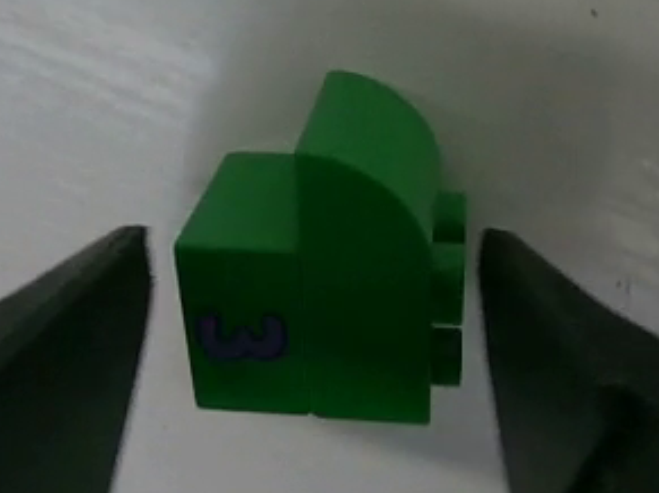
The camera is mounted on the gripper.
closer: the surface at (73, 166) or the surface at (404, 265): The surface at (404, 265).
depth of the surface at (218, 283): 0.134 meters.
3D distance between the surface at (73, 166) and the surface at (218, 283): 0.049 meters.
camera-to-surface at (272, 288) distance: 0.132 meters.
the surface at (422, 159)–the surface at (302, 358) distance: 0.036 meters.
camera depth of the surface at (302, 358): 0.138 meters.
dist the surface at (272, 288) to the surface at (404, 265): 0.020 meters.
